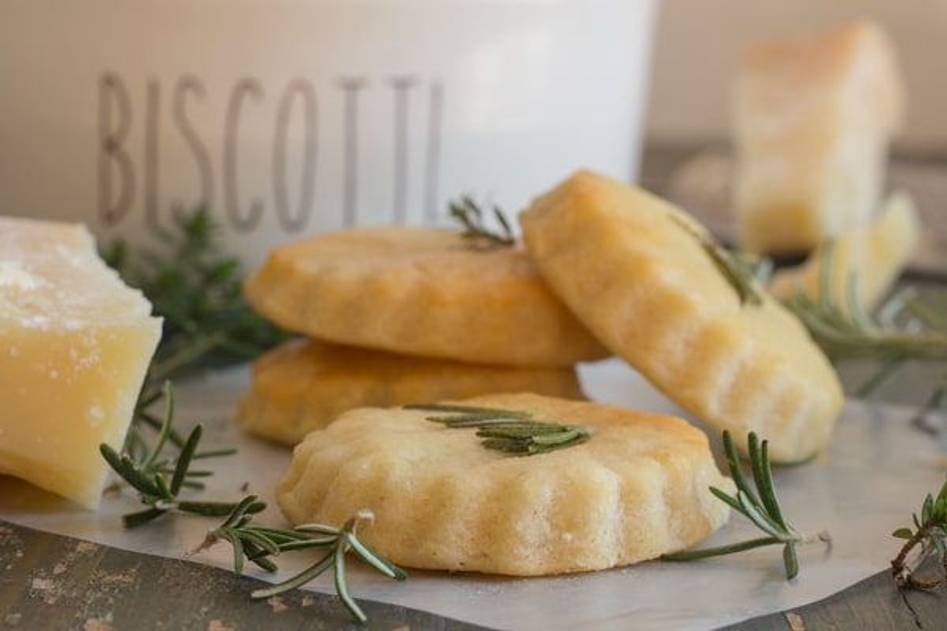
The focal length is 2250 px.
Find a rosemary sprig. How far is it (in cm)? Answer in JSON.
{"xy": [299, 541], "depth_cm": 29.1}
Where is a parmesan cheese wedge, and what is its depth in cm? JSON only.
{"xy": [813, 136], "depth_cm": 53.5}
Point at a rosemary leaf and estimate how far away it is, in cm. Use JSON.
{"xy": [509, 428], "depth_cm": 30.9}
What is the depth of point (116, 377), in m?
0.309
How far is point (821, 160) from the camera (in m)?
0.533
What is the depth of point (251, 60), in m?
0.427
